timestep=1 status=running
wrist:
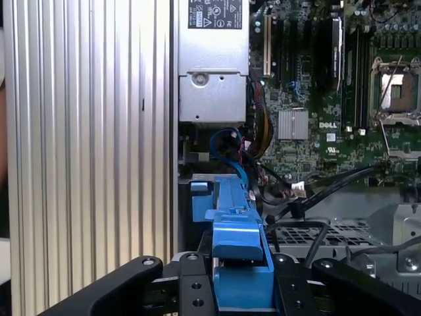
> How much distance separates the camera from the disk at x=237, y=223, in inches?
4.8 inches.
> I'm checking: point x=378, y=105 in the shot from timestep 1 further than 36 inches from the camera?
No.
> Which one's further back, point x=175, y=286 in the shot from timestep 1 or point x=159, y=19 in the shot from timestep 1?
Point x=159, y=19 in the shot from timestep 1.
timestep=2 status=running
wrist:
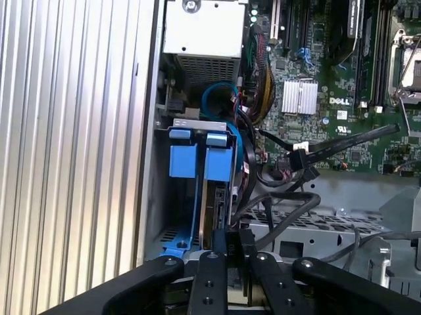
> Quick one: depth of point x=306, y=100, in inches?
13.2 inches.
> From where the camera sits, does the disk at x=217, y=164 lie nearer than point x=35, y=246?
Yes.
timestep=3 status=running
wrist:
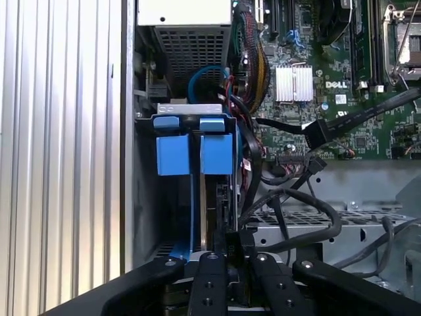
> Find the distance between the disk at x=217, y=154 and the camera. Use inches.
6.9 inches.
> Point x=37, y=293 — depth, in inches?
12.6 inches.
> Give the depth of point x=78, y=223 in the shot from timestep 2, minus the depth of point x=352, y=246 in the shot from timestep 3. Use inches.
5.8 inches.
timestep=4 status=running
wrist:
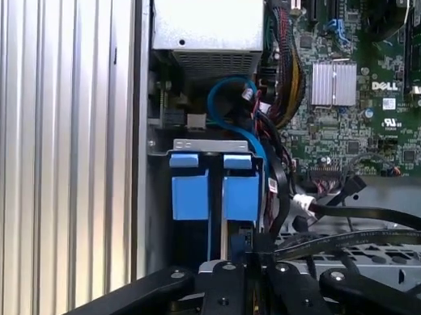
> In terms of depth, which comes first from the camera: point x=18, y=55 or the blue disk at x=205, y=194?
The blue disk at x=205, y=194.
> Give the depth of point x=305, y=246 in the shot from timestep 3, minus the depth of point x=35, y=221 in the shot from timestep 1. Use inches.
-7.5 inches.
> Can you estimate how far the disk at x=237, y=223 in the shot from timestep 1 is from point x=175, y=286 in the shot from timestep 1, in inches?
1.5 inches.
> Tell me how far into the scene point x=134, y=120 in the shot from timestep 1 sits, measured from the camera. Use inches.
16.1 inches.
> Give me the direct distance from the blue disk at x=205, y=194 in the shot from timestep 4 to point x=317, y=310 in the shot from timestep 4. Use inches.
4.3 inches.
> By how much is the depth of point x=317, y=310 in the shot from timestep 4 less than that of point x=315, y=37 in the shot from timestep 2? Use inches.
10.0 inches.
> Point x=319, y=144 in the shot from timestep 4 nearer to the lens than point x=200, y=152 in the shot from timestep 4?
No.
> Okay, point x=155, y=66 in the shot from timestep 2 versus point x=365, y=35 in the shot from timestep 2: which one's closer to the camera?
Point x=155, y=66 in the shot from timestep 2.
